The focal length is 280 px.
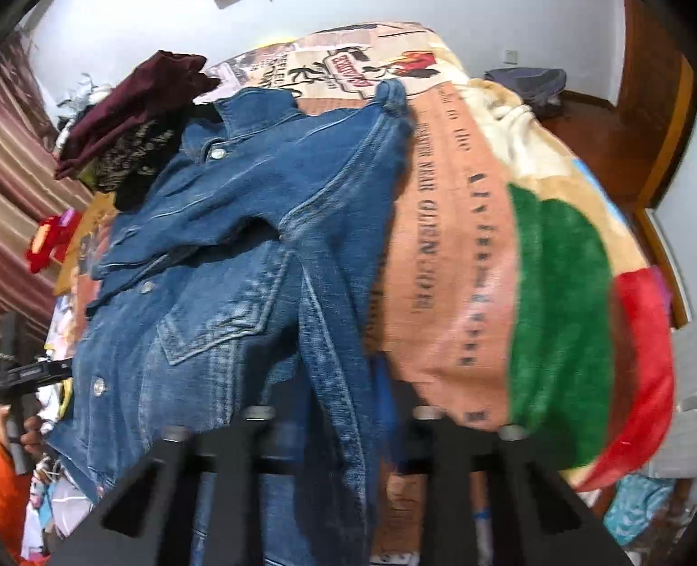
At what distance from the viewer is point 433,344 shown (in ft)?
0.368

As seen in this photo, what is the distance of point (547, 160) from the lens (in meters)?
0.196

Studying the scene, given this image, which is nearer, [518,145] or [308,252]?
[308,252]

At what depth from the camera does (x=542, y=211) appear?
5.54 inches

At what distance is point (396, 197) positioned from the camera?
0.501ft

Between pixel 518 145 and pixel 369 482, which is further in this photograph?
pixel 518 145

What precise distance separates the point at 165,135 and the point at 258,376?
42.2cm

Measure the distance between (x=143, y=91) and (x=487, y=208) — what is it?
442 millimetres

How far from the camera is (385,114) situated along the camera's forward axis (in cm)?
18.1

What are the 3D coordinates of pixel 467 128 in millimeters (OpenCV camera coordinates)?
(96, -124, 184)

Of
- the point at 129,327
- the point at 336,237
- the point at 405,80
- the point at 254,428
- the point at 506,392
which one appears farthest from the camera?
the point at 405,80

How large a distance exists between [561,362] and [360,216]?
12.4 centimetres

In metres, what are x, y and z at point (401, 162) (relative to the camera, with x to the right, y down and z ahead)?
(0.034, -0.078, 0.166)

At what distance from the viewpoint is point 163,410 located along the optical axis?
4.70 inches

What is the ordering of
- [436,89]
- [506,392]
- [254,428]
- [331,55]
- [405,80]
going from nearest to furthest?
1. [254,428]
2. [506,392]
3. [436,89]
4. [405,80]
5. [331,55]

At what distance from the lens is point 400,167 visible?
0.164 m

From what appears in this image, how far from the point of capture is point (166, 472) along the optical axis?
4.7 centimetres

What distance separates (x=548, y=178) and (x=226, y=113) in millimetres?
378

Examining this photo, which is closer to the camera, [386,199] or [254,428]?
[254,428]

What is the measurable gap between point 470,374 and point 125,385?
0.703ft

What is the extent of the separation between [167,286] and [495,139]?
0.289 m

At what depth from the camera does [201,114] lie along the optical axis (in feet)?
1.139

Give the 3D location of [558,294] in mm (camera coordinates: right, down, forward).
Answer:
(110, 5, 116)
